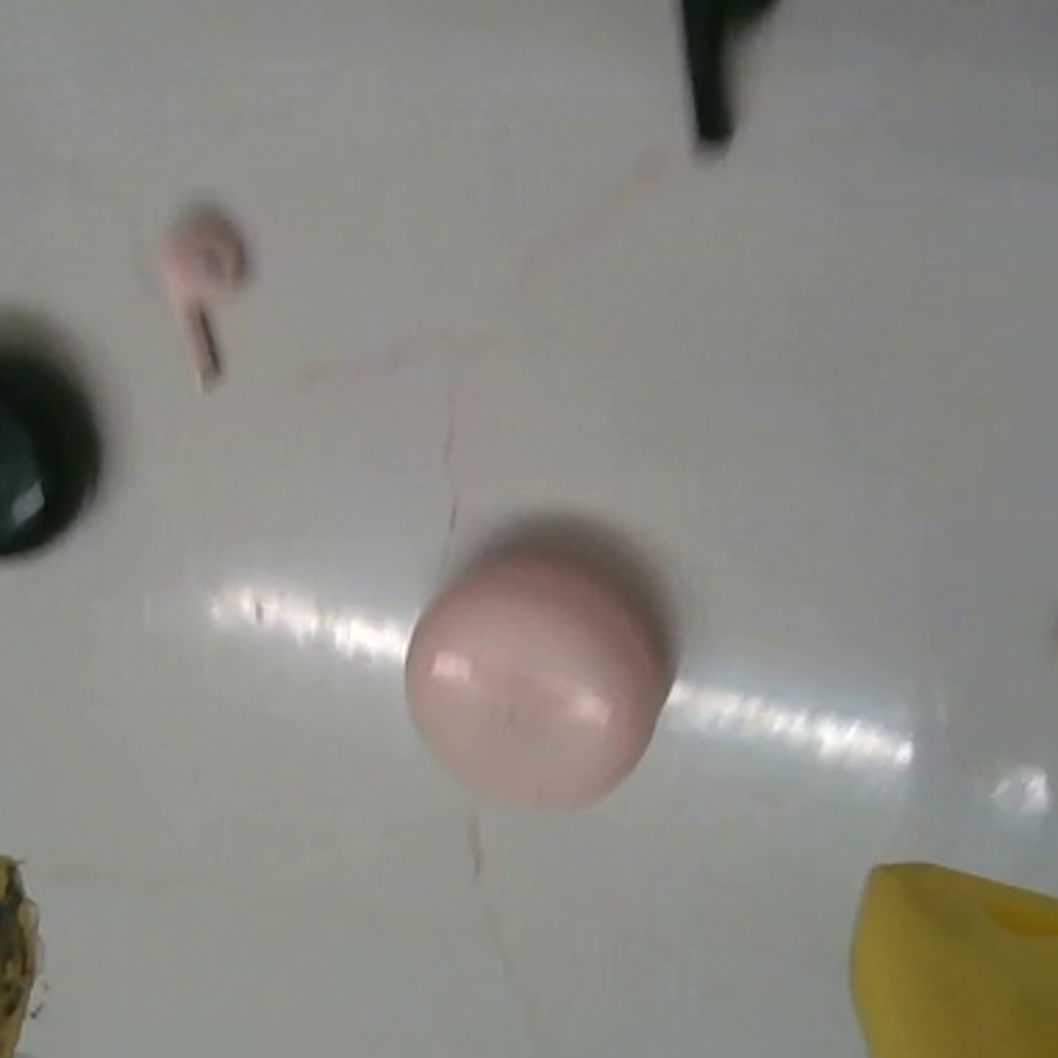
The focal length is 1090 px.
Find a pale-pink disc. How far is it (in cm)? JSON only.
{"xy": [540, 678], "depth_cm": 20.3}
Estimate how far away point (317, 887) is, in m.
0.261
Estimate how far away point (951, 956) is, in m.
0.077
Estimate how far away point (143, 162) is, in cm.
22.3
